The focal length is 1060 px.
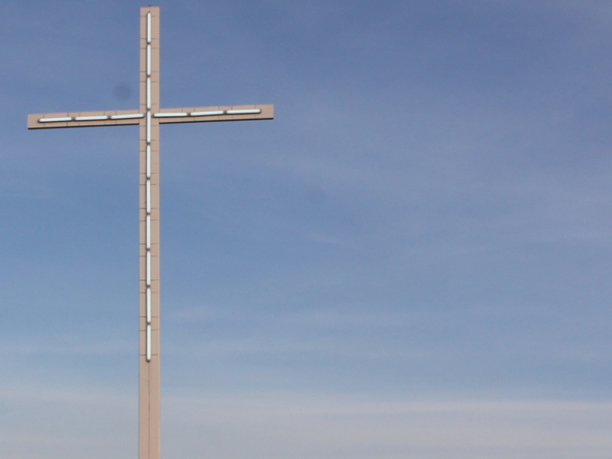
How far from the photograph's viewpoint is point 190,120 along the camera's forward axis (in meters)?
30.3

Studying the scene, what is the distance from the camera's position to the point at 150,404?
93.7 ft

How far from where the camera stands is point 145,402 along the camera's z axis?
28584 millimetres

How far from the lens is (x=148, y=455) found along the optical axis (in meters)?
29.0

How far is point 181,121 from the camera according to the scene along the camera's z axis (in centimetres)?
3030
